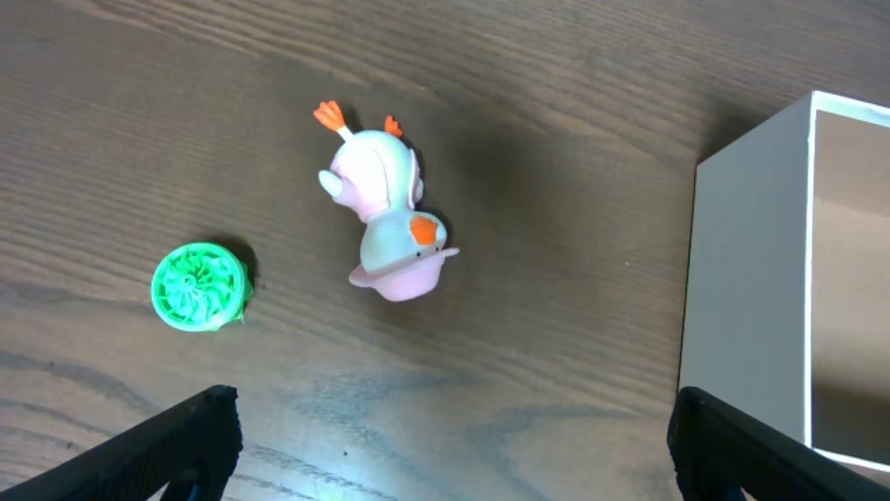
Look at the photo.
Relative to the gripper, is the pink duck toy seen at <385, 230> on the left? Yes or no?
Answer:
Yes.
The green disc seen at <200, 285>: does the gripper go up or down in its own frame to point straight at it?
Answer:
Down.
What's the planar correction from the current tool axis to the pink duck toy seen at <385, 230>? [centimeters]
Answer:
Left: 3.5 cm; down: 2.9 cm.
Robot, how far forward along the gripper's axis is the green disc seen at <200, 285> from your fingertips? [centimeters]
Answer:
Around 15.2 cm.
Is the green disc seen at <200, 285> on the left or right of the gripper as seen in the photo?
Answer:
Left.
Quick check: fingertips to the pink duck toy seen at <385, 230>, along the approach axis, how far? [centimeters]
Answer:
Around 16.3 cm.
